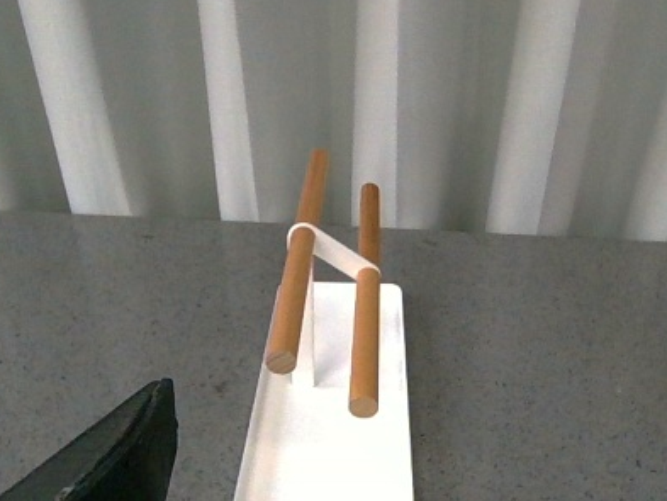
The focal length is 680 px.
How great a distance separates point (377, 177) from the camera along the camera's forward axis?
27.14 inches

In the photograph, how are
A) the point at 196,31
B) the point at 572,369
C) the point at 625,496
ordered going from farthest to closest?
the point at 196,31, the point at 572,369, the point at 625,496

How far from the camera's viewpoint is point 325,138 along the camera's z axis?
71.1 centimetres

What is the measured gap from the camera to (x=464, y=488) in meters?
0.420

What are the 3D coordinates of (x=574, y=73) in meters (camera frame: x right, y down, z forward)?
(0.222, -0.162, 0.610)

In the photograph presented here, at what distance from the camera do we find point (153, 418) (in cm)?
9.2

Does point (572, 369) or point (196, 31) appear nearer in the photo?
point (572, 369)

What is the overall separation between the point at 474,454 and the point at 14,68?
0.587 m

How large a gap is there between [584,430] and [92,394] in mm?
354

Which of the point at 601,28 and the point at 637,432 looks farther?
the point at 601,28

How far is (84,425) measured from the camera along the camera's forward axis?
1.559 feet

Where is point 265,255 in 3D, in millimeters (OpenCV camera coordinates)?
(-66, 5, 675)

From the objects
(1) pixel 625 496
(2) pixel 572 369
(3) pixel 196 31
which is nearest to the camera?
(1) pixel 625 496

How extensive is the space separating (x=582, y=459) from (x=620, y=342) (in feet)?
0.479

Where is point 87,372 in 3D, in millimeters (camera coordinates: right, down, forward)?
(-185, 93, 524)

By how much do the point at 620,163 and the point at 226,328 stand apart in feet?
1.453

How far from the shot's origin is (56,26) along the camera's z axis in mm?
634

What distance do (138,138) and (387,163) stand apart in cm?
26.2

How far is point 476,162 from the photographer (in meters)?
0.711

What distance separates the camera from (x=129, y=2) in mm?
653

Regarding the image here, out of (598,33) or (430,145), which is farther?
(430,145)

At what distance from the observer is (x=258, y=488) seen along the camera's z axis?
1.385ft

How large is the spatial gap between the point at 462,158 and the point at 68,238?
0.411 meters
